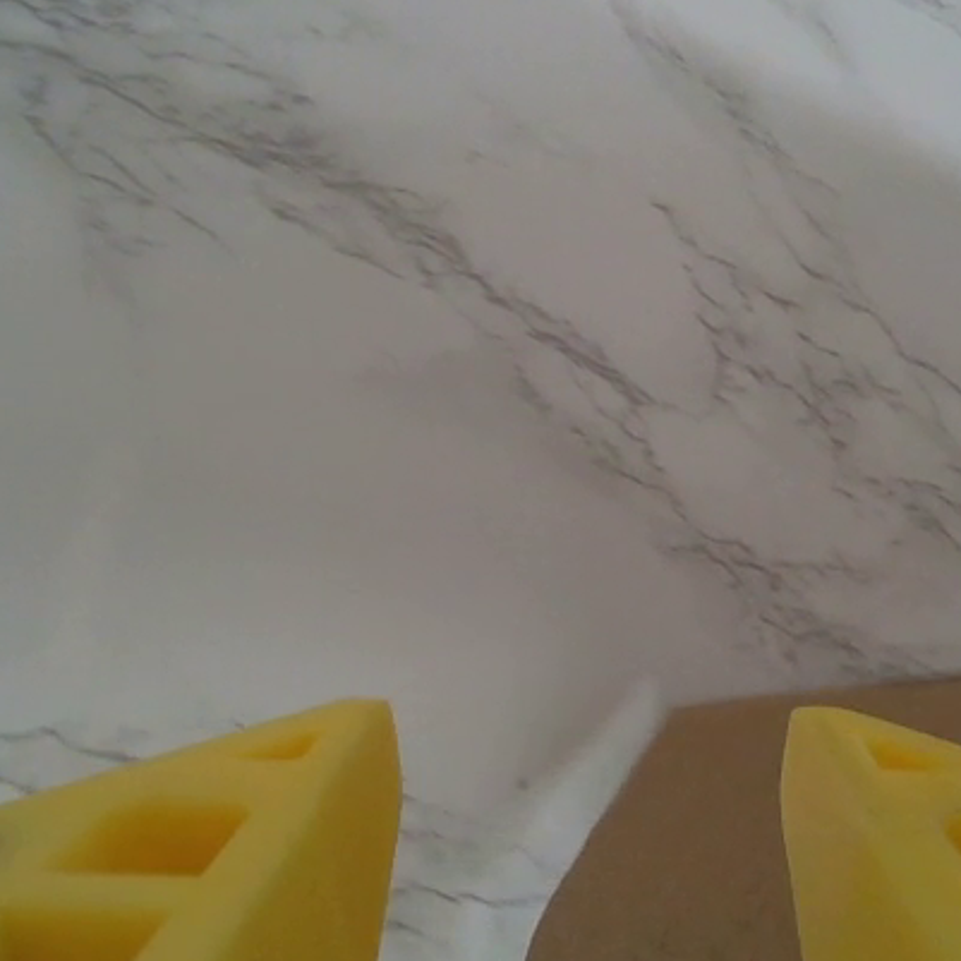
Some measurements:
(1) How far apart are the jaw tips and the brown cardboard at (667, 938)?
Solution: 10.6 centimeters.
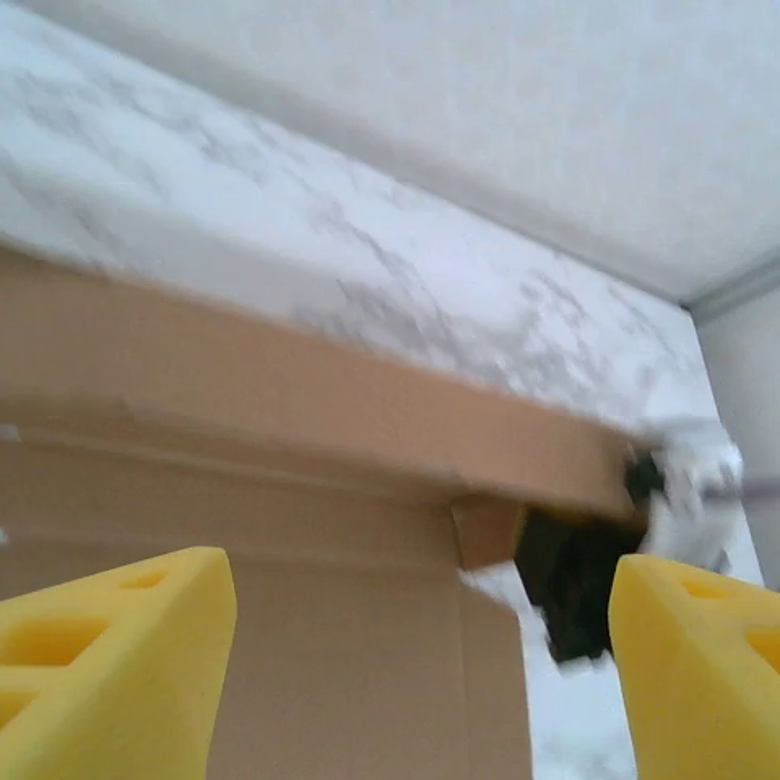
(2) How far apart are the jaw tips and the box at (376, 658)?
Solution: 31.0 centimeters.
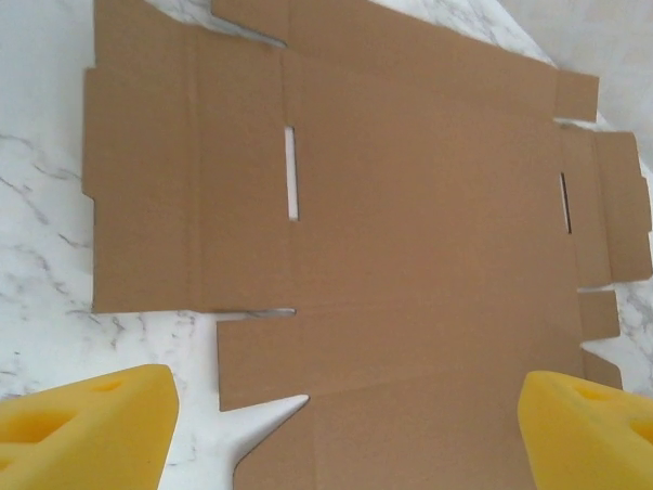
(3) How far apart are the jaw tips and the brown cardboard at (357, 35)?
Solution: 27.1 centimeters.
